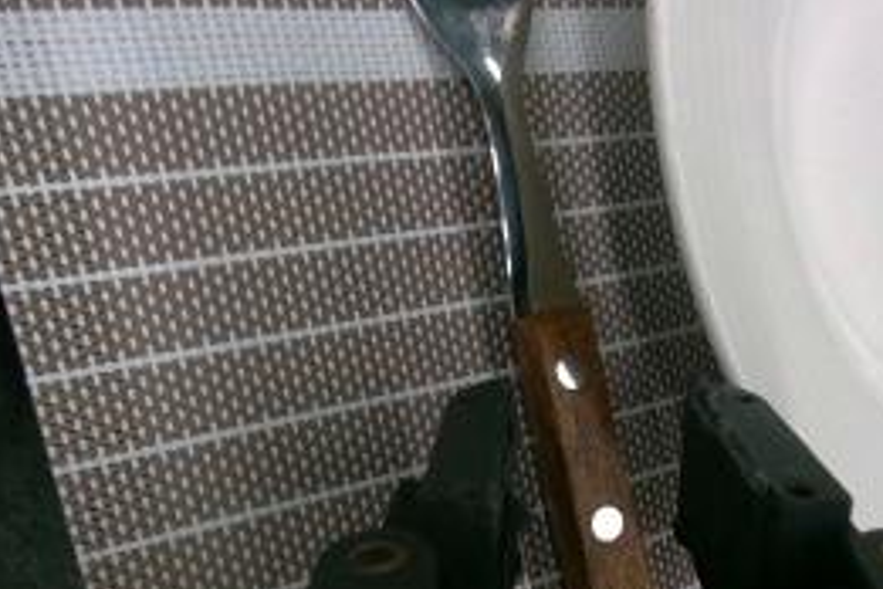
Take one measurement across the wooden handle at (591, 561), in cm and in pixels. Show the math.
Physical size: about 1.4 cm
Edge pixels: (562, 568), (641, 550)
Size in the image = sqrt((641 - 562)^2 + (568 - 550)^2) = 81 px
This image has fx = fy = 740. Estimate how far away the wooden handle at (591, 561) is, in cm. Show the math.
Distance = focal length * physical size / size in the image = 740 * 1.4 / 81 = 12.8 cm
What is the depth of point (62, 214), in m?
0.099
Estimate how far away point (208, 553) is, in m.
0.109
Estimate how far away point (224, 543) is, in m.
0.110
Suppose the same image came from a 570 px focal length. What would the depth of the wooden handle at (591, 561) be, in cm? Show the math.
Distance = focal length * physical size / size in the image = 570 * 1.4 / 81 = 9.9 cm
